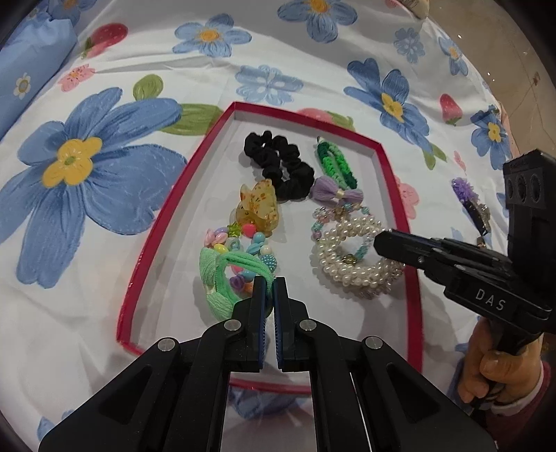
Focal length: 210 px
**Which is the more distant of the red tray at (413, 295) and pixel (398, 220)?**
Pixel (398, 220) lies farther out.

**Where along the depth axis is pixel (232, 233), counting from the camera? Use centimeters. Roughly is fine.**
17 centimeters, roughly.

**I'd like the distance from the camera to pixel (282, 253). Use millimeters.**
Roughly 172 millimeters.

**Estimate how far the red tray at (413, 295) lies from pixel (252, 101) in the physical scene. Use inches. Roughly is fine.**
13 inches

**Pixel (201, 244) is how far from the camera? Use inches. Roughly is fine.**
Its depth is about 6 inches.

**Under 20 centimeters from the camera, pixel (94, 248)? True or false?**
true

